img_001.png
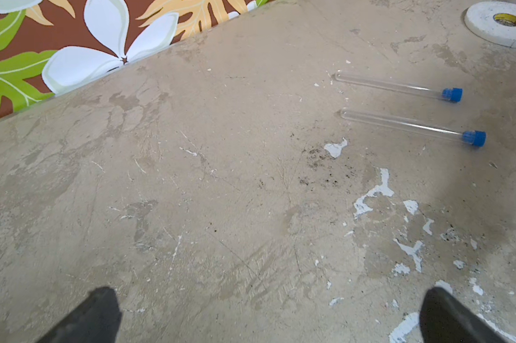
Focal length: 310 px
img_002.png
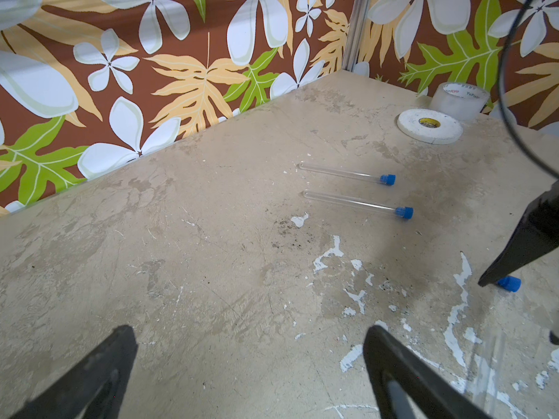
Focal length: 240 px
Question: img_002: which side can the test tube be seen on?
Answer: right

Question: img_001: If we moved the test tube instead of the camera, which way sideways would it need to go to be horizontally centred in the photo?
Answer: left

